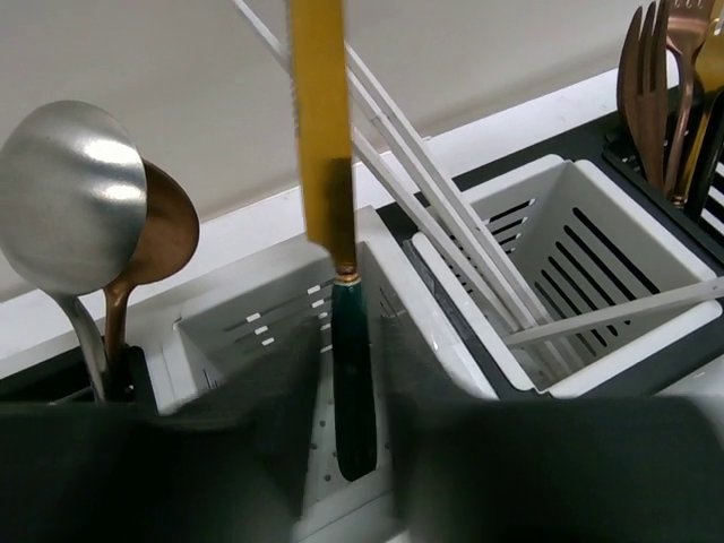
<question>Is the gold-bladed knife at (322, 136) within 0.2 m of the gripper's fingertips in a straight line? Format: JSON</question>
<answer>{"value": true}</answer>
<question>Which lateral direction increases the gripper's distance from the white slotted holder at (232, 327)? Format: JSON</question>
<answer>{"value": "right"}</answer>
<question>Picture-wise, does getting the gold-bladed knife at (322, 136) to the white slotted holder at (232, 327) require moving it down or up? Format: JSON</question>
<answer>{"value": "down"}</answer>
